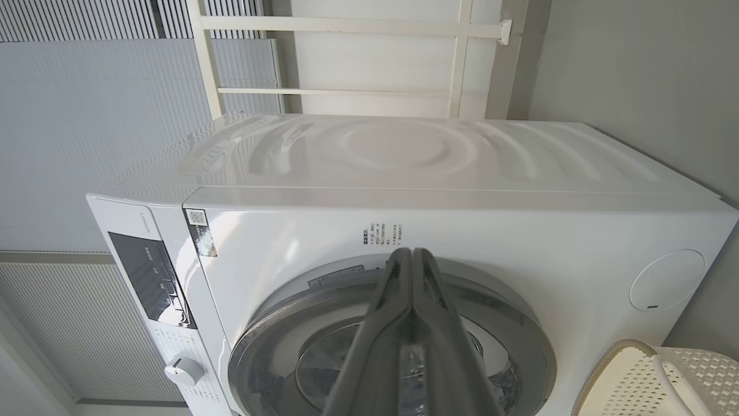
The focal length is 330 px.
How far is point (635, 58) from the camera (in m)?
0.606
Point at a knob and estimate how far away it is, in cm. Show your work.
Position in the image: (185, 371)
Edge pixels: (170, 360), (197, 382)
Span in the image = √((197 - 170)² + (382 - 360)²) = 35 px
Real span ≈ 4.4 cm
Distance = focal length · real span / span in the image = 330 · 4.4 / 35 = 41.5 cm
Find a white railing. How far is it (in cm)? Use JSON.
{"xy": [461, 30], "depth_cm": 95.6}
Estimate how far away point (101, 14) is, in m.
0.906
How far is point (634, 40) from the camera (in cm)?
60.7
